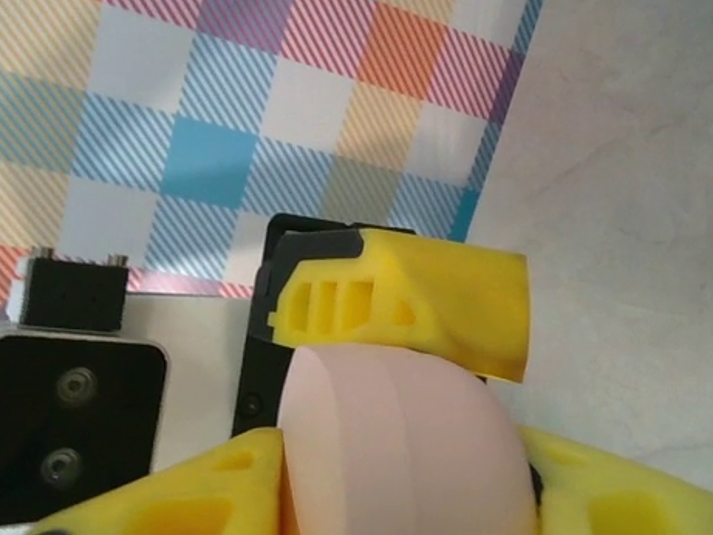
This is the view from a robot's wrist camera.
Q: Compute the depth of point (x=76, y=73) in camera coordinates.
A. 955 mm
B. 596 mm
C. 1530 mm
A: B
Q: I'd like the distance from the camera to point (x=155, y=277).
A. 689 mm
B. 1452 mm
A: A
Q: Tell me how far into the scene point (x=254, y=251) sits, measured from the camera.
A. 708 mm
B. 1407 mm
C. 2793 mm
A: A
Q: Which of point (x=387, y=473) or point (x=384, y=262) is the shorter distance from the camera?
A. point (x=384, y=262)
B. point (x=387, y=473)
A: B
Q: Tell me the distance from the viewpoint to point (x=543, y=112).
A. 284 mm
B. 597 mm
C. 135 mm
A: B
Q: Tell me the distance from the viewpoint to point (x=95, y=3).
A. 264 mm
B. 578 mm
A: B
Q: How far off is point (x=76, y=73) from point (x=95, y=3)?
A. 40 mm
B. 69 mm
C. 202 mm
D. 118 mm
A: B
